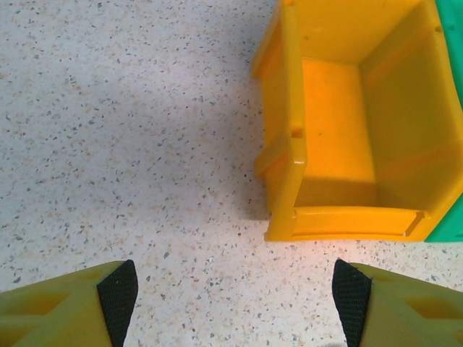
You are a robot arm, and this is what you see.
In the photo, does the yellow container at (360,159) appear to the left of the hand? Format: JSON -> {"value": false}
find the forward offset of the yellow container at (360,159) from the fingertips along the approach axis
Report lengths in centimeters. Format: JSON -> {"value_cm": 15.8}
